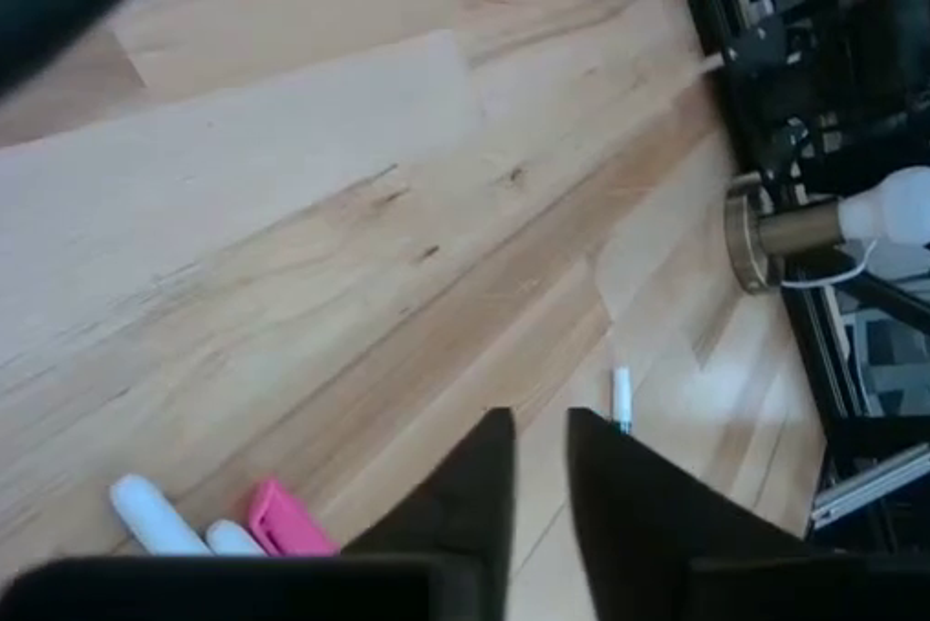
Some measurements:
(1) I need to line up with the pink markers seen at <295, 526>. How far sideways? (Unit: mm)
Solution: Left by 70 mm.
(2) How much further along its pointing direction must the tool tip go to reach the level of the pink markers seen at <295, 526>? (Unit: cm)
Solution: Approx. 5 cm.
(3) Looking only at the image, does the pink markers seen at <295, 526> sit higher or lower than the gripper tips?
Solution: Lower.
